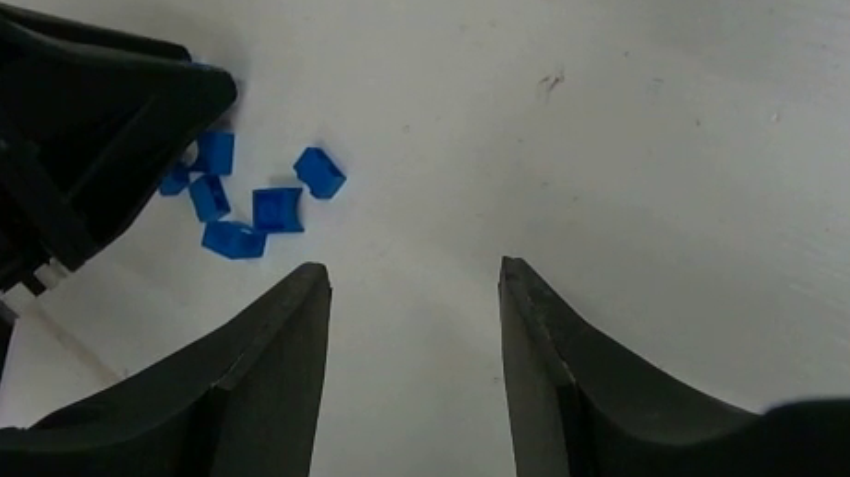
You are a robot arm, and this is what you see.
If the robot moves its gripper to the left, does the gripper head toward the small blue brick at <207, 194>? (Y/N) Y
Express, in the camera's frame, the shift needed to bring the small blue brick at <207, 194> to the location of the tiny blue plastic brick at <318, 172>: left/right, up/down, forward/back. 1.8 in to the right, then 0.3 in up, then 1.0 in back
